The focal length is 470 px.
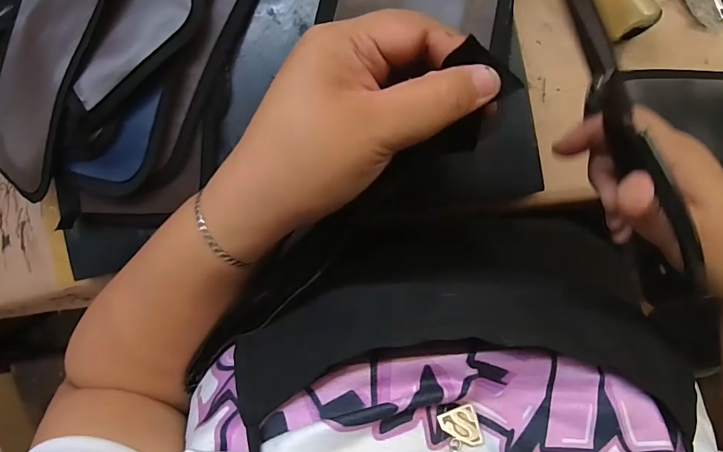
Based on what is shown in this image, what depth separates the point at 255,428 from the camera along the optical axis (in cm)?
18.3

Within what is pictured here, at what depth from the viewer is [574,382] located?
0.18 m

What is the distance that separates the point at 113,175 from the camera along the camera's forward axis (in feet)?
1.06

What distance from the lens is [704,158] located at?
188 mm

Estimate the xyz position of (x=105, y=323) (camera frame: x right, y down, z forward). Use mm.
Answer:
(-151, 51, 239)

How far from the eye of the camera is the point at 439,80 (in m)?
0.17

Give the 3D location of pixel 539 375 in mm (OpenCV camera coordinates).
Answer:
(76, 64, 183)

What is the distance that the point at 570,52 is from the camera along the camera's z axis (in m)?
0.32

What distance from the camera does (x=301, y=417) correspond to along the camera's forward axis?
0.18 meters

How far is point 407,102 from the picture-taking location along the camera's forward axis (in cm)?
17.5

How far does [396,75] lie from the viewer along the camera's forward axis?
0.20 m

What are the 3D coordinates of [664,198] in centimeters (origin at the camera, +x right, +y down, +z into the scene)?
(12.8, -1.5, 17.1)
